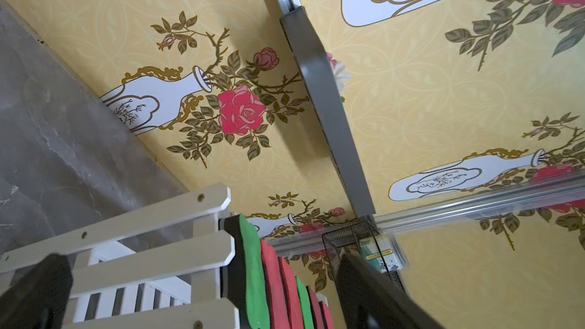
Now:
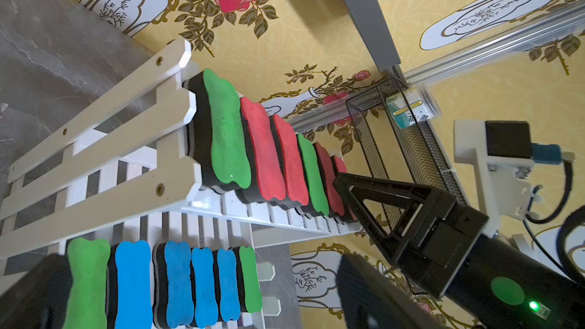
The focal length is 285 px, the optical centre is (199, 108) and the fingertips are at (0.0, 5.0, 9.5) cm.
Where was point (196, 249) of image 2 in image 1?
out of view
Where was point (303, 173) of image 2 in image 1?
[302, 322]
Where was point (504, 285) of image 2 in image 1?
out of view
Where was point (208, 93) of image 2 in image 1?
[242, 238]
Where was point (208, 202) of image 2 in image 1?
out of view
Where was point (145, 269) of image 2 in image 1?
out of view
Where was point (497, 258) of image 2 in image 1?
out of view
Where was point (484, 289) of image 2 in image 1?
out of view
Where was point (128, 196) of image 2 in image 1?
[160, 326]
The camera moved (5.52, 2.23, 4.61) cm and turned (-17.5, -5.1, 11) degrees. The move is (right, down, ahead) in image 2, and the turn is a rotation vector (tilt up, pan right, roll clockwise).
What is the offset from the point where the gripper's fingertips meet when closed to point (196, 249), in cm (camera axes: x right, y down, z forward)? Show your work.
Same point in image 1: out of view, so can't triangulate
Estimated depth: about 32.7 cm
Right of the camera: about -0.3 cm
Down from the camera: about 15.1 cm
From the fingertips = (right, down, depth) - fingertips = (-0.3, 15.1, 32.7) - (0.0, 5.0, 9.5) = (-0.3, 10.1, 23.2) cm
Between the fingers? no
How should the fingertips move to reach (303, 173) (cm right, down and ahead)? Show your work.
Same point in image 1: (302, 322)
Lens distortion: small
Corrected for the turn = (302, 322) rotated by (17.5, 5.1, -11) degrees = (341, 192)
Parallax in x = 341 - 303 = 38 px
Pixels from centre = 341 - 199 = 142 px
Depth = (focal length * move right - pixels from centre * move ahead) / parallax = (285 * 5.52 - 142 * 4.61) / 38 = (1573.2 - 654.62) / 38 = 918.58 / 38 = 24.2 cm
Right of the camera: about 8.8 cm
Down from the camera: about 5.1 cm
From the fingertips = (right, down, depth) - fingertips = (8.8, 5.1, 24.2) - (0.0, 5.0, 9.5) = (8.8, 0.1, 14.7) cm
Between the fingers? no
